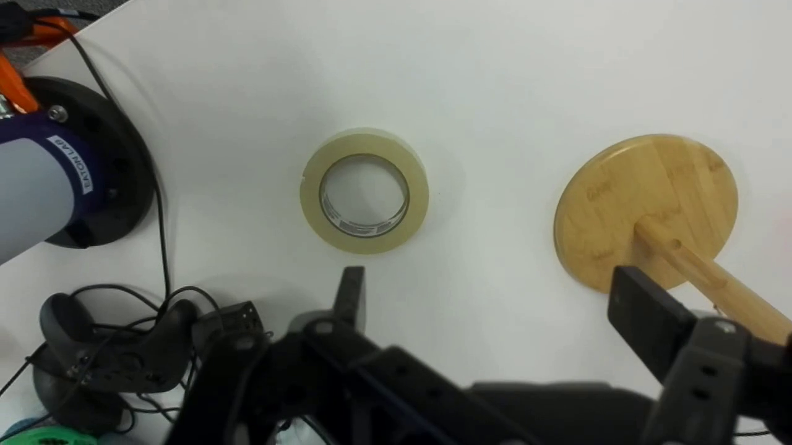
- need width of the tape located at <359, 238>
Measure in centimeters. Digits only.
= 11.4
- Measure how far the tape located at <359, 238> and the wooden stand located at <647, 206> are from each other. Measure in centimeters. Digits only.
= 26.9
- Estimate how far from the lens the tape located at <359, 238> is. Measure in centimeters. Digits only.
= 43.0
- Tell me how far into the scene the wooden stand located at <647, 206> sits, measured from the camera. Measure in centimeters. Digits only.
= 41.8
